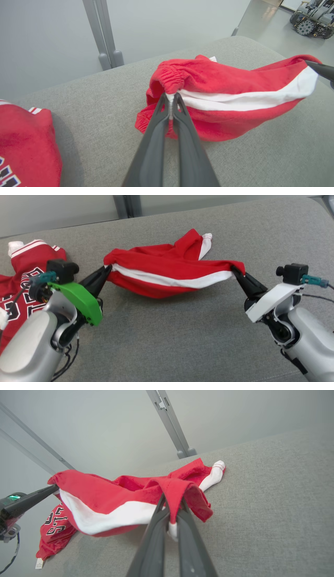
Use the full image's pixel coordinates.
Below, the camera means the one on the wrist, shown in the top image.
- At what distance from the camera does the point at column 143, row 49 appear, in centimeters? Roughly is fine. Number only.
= 69
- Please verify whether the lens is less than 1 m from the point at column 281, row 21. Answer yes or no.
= no
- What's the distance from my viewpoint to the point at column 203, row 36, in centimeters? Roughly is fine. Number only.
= 88
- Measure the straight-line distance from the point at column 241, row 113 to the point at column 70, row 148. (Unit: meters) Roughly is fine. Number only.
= 0.26
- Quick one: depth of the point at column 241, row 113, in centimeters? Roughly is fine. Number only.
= 13
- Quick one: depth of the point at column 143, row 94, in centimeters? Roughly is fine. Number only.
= 29
